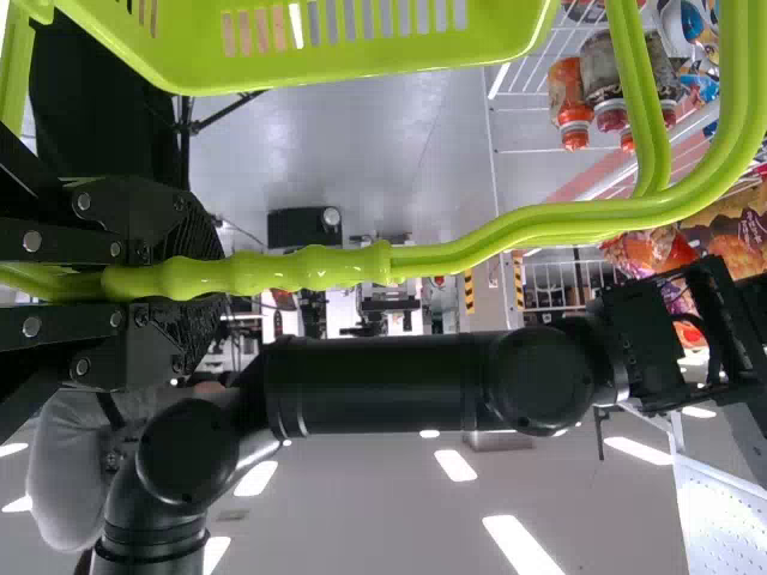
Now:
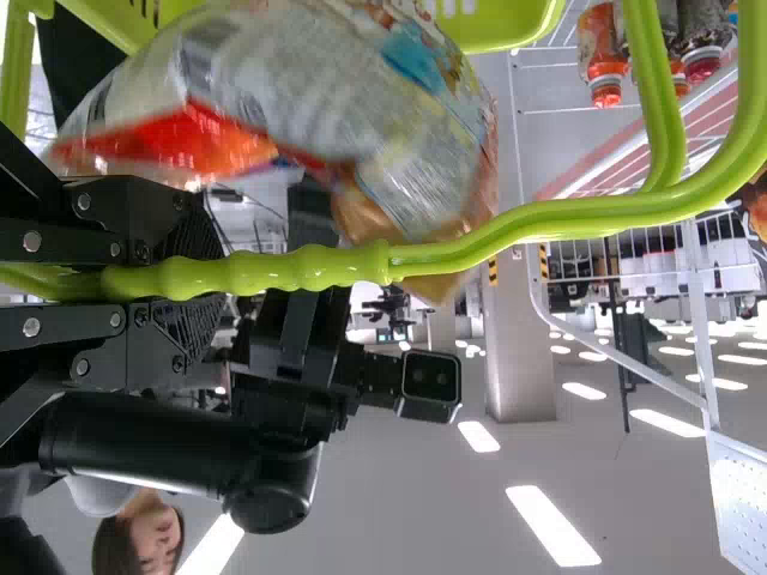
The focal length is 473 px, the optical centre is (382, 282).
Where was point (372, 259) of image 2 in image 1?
moved
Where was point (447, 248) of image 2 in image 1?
moved
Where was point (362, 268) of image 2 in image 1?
moved
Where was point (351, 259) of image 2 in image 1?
moved
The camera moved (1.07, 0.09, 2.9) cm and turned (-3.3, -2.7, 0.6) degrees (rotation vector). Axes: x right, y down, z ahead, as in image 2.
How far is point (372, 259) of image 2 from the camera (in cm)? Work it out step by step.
Same point in image 1: it moved, so can't triangulate
Estimated depth: about 14.4 cm
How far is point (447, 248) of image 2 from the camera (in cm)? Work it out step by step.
Same point in image 1: it moved, so can't triangulate
Estimated depth: about 14.5 cm
